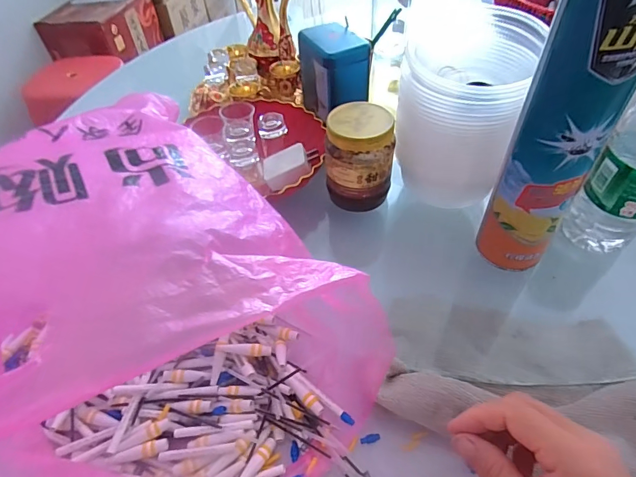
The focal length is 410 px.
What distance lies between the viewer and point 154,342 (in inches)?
7.61

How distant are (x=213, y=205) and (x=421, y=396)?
0.702 ft

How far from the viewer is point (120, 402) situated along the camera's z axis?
0.351 metres

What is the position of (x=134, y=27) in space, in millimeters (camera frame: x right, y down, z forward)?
(-756, -872, 1674)

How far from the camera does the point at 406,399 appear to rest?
12.58 inches

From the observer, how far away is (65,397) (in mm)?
178

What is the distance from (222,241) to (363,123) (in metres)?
0.233

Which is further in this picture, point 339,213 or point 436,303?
point 339,213

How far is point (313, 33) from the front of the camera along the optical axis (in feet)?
1.618

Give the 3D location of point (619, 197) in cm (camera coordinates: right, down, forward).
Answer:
(27.2, -3.6, 36.6)

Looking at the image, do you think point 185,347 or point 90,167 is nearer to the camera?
point 185,347

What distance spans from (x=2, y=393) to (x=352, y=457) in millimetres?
247

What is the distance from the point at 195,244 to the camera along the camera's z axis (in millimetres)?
231

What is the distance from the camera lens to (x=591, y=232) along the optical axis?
16.74 inches

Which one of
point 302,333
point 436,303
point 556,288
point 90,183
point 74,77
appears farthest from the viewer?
point 74,77

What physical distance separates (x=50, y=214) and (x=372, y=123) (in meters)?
0.297

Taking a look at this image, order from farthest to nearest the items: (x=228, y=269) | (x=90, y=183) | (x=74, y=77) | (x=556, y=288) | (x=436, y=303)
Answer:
(x=74, y=77), (x=556, y=288), (x=436, y=303), (x=90, y=183), (x=228, y=269)

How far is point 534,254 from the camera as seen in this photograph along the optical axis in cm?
38.6

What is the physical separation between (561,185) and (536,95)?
0.248 feet

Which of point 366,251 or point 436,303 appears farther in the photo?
point 366,251

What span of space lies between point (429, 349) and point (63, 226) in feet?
0.991

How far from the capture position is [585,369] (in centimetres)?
34.4

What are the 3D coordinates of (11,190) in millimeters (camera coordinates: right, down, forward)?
(-196, -31, 260)
